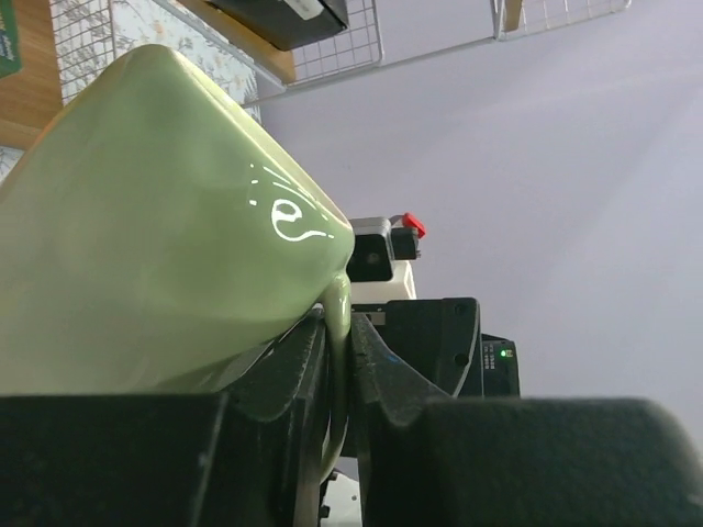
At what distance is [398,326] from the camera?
280 mm

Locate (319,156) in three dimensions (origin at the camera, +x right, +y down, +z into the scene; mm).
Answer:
(-46, -213, 826)

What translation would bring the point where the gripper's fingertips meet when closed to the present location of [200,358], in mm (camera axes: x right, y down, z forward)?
(-33, 4, -45)

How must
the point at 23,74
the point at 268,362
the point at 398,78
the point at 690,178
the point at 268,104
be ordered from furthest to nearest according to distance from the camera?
the point at 268,104 > the point at 398,78 > the point at 690,178 > the point at 23,74 > the point at 268,362

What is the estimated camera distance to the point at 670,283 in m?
0.665

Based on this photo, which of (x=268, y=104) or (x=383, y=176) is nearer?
(x=383, y=176)

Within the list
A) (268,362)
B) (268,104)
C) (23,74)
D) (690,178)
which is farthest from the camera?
(268,104)

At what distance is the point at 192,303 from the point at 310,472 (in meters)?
0.045

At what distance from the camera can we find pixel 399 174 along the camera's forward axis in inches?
30.84

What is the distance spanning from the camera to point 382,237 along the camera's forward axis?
0.293 metres

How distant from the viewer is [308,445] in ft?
0.263

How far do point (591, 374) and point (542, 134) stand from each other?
1.340 ft

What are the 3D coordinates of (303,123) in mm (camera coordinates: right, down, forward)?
(-76, -278, 830)

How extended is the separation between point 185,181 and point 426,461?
0.255ft

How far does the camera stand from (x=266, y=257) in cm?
10.0

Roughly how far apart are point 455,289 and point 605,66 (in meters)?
0.424

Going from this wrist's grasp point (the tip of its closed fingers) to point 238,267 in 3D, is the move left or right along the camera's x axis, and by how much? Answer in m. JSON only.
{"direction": "left", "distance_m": 0.022}

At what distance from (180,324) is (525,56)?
2.555 feet

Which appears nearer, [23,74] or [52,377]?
[52,377]

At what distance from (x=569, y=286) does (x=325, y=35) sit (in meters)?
0.600

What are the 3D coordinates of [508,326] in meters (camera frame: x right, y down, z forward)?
(0.287, 0.103, 0.748)

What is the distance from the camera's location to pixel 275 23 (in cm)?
25.8

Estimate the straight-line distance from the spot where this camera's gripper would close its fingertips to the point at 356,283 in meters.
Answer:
0.165

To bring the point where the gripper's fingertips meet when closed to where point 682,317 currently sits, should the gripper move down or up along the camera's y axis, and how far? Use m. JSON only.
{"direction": "down", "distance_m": 0.061}

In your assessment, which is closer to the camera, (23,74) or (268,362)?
(268,362)

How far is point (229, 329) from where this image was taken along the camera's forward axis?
0.340ft

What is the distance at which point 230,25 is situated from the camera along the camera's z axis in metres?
0.250
